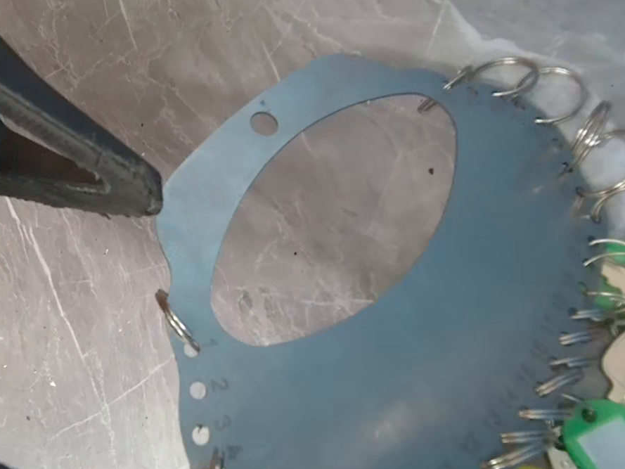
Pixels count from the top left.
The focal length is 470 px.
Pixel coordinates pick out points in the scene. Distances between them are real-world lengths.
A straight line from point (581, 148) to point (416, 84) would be 6.1 centimetres long.
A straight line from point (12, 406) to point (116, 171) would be 19.2 centimetres long.
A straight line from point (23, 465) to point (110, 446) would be 5.4 centimetres long.
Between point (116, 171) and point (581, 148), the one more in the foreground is point (116, 171).
